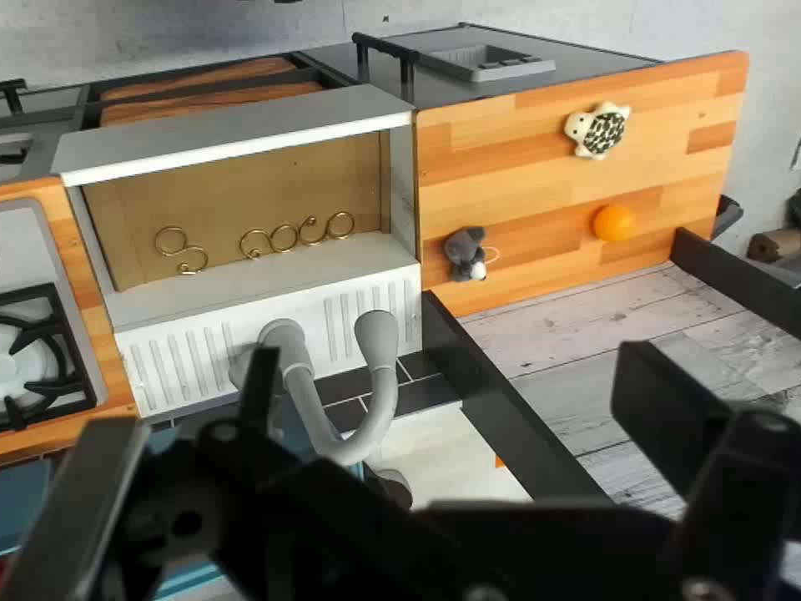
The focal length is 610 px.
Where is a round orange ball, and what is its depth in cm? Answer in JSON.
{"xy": [614, 222], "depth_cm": 70.2}
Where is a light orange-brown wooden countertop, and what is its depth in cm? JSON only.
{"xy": [508, 176], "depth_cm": 64.1}
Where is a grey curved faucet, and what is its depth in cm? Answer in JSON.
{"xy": [385, 390], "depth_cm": 48.3}
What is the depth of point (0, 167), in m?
0.564
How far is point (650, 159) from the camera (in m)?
0.692
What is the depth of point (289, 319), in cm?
64.2
